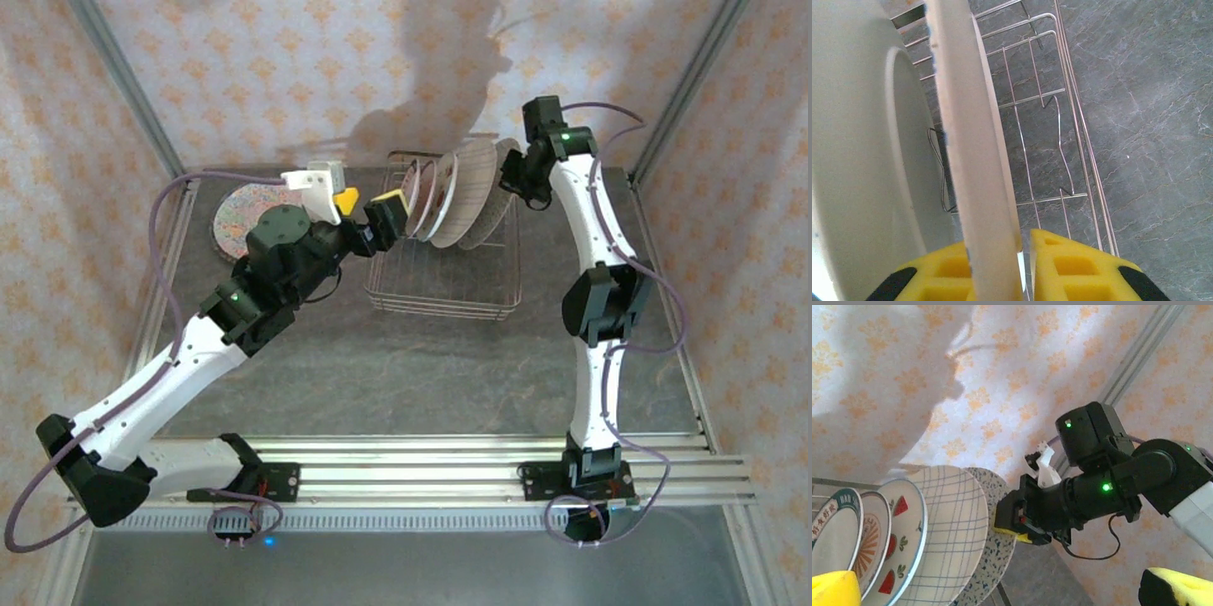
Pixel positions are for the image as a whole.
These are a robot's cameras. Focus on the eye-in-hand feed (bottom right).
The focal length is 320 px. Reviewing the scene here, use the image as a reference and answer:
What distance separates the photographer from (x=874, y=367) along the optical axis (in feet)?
1.648

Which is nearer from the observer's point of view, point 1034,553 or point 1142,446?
point 1142,446

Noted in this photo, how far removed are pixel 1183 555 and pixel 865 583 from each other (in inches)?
24.39

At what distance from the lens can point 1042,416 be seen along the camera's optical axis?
76.9 cm

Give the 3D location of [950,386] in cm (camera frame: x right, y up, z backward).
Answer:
(-11.7, 13.0, -59.4)

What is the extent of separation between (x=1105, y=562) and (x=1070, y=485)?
507 millimetres

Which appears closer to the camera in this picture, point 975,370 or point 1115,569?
point 975,370

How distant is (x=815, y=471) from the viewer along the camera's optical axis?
0.554 meters

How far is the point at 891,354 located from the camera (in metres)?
0.504

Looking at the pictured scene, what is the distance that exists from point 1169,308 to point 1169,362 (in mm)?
114

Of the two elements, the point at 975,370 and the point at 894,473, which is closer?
the point at 975,370

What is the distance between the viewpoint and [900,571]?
0.402m

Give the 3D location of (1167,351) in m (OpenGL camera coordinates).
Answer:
(0.349, 0.234, -0.742)

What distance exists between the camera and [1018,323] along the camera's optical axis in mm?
586

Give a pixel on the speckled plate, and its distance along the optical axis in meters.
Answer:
[982,573], 0.434 meters

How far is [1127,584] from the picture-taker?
0.749 meters

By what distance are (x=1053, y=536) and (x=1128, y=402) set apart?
19.77 inches

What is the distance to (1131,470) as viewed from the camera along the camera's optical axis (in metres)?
0.317
